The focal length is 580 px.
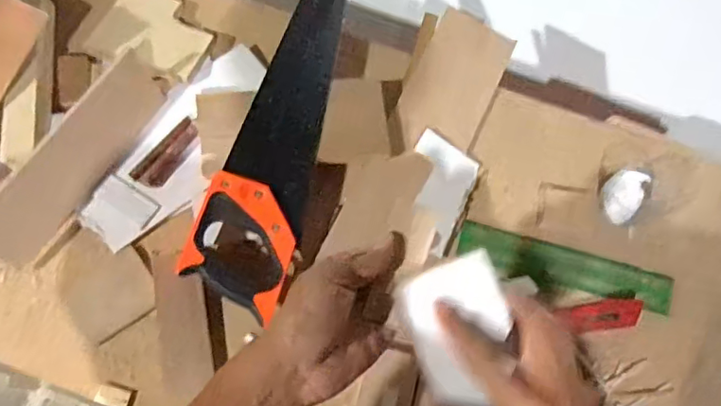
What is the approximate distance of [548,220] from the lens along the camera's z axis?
687 mm

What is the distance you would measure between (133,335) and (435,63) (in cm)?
47.5

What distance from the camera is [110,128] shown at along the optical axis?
628 millimetres

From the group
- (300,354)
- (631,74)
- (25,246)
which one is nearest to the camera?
(300,354)

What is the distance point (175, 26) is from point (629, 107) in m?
0.797

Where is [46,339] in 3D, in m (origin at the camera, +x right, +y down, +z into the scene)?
(-0.334, 0.145, 0.597)

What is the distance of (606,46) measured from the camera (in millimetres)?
1035

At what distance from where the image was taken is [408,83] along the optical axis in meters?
0.714

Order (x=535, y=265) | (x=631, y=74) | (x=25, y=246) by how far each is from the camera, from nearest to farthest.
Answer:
(x=25, y=246) < (x=535, y=265) < (x=631, y=74)

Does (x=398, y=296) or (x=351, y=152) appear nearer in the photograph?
(x=398, y=296)

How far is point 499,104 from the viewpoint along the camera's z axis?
2.413 feet

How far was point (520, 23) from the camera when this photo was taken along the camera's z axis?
1039mm

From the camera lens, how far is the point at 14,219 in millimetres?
574

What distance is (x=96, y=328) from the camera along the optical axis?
1.954 feet

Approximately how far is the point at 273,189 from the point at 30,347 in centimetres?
30.8

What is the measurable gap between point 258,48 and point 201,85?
9.4cm

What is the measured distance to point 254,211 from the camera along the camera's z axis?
61.0 cm

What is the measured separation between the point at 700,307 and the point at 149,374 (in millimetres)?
618

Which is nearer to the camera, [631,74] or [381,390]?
[381,390]

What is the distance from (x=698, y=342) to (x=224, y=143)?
0.578 meters

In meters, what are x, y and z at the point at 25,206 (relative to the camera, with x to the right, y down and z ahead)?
(-0.342, 0.004, 0.578)

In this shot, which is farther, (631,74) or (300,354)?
(631,74)

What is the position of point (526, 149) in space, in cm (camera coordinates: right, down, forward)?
(20.4, -6.6, 72.2)
